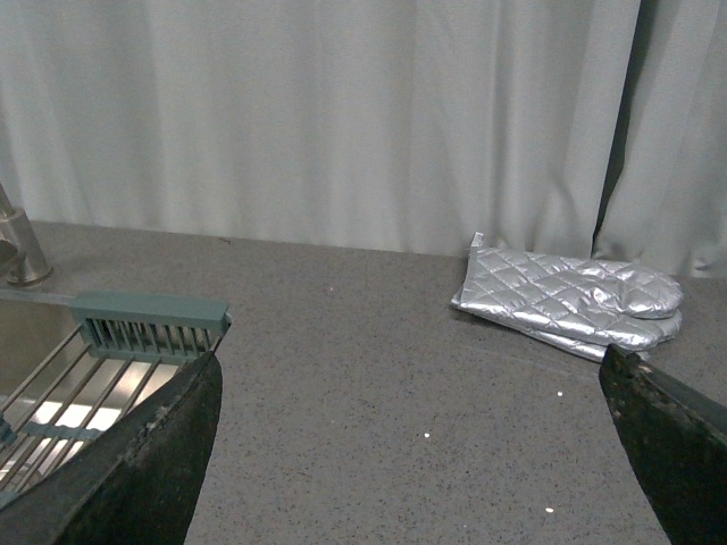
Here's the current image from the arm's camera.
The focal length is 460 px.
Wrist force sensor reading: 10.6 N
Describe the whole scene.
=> A grey speckled counter stands in front of a pale grey curtain. At the left is a metal sink with a green-ended rack over it and part of a metal tap, and a quilted silver item lies at the right towards the back. Two dark gripper fingers reach in from the lower left and right edges.
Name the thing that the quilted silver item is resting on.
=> The dark grey speckled countertop.
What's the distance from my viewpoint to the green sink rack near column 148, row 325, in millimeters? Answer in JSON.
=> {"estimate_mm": 495}
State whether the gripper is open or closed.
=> The gripper is open.
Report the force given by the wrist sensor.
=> 10.6 N
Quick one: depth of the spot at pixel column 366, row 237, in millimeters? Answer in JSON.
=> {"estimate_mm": 678}
